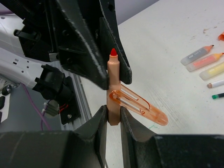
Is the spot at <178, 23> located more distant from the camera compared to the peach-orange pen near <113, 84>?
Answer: Yes
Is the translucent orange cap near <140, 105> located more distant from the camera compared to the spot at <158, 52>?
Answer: No
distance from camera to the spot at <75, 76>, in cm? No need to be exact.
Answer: Approx. 57 centimetres
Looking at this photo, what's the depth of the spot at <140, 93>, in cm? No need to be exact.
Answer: Approx. 42 centimetres
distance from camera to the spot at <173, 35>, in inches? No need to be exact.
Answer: Approx. 19 inches
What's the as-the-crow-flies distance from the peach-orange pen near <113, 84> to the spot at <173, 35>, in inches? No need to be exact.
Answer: Approx. 18 inches
